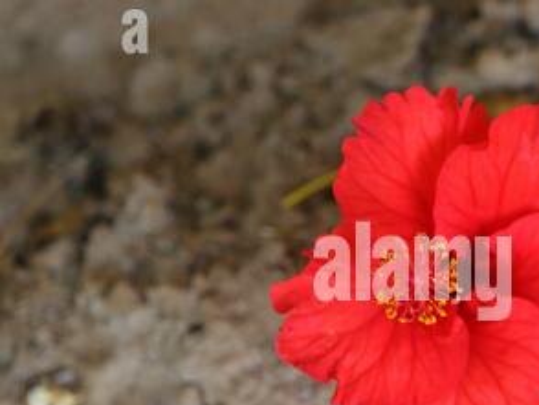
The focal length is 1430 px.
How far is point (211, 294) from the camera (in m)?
0.471
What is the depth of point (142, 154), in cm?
51.3
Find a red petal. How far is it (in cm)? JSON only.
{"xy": [534, 178], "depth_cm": 37.2}
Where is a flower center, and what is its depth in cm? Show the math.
Pixel: (428, 283)
Endpoints: (393, 319), (457, 259)
Size in pixels = √((457 - 393)² + (319 - 259)²) = 88 px
Physical size ≈ 2.3 cm
Depth = focal length · physical size / size in pixels = 1430 · 2.3 / 88 = 37.4 cm
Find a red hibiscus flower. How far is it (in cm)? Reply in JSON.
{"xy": [448, 345], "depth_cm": 36.5}
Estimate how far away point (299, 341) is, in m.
0.375
